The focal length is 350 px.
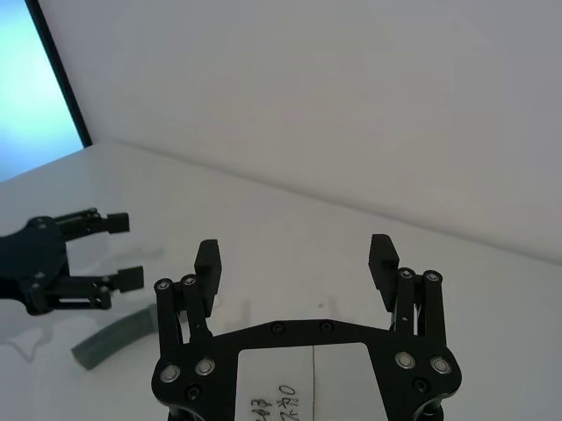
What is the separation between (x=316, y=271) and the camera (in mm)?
432

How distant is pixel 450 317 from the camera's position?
37.0cm

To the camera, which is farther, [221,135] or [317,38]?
[221,135]

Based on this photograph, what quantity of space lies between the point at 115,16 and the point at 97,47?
10.4 cm

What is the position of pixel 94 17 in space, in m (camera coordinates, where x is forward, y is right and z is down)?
(0.625, -0.345, -0.353)

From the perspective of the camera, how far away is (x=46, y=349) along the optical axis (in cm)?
34.4

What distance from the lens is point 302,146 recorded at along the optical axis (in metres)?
0.56

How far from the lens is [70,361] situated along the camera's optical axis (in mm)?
331

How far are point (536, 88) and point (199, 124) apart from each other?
0.52 meters

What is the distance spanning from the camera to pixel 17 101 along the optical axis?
73.4 cm

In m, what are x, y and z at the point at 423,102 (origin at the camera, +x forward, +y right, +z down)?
(0.434, 0.178, -0.137)

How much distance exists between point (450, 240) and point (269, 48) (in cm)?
37.1

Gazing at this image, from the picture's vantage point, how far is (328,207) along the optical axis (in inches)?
21.35

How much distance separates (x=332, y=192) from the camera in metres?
0.58

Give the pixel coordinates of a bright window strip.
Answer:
(35,79)

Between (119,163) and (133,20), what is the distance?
259mm

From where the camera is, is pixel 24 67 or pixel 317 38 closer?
pixel 317 38

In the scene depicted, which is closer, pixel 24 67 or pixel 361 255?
pixel 361 255
